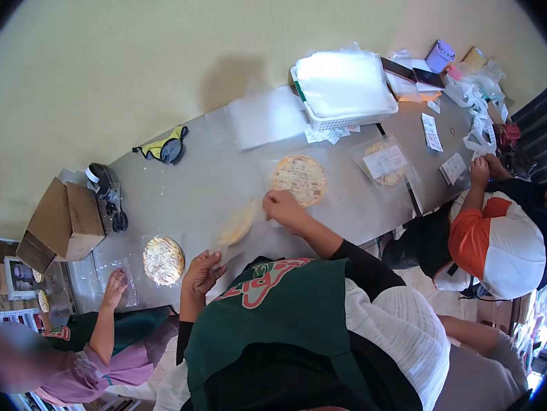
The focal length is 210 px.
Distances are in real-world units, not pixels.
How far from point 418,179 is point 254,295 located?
25.04 inches

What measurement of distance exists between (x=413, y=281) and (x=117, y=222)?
5.692ft

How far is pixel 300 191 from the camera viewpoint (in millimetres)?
564

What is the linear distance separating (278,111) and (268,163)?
0.196 m

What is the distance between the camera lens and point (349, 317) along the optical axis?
0.212m

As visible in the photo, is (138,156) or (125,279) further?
(138,156)

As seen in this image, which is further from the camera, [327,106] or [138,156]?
[138,156]

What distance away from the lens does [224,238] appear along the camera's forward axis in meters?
0.465

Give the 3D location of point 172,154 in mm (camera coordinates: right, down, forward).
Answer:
(-338, -173, 634)

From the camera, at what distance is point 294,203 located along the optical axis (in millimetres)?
412

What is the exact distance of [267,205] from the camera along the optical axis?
41.5 cm

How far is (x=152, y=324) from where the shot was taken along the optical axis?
69.7 centimetres

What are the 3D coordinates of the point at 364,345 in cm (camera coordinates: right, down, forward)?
(9.3, 14.0, 16.2)

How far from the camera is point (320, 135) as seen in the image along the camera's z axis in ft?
2.099

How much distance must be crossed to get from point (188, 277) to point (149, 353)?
54.1 cm

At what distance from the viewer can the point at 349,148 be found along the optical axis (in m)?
0.623

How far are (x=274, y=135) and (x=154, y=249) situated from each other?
0.529 meters

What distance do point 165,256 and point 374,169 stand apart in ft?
2.270

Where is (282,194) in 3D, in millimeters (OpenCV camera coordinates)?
(17, -22, 422)

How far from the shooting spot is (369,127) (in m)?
0.650
